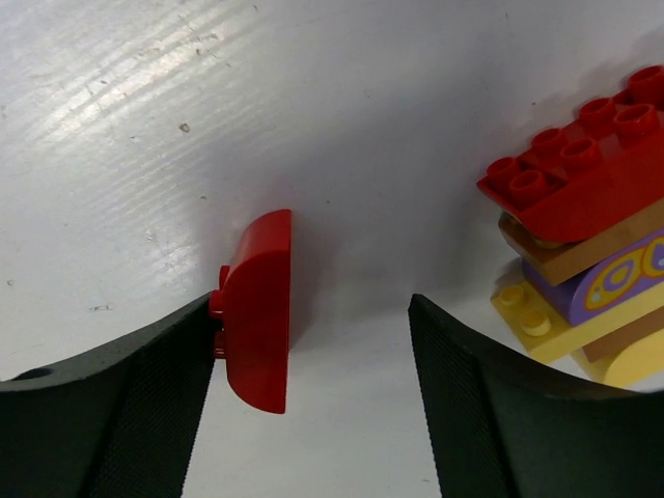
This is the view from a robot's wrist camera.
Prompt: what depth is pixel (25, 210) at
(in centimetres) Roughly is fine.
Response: 13 centimetres

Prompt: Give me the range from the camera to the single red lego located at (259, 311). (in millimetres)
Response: 116 millimetres

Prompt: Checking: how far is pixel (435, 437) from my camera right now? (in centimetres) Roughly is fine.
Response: 11 centimetres

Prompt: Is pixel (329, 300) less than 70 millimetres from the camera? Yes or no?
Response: no

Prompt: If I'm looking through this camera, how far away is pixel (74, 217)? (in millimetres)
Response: 134 millimetres

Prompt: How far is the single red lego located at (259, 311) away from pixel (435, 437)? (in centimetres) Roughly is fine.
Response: 6 centimetres

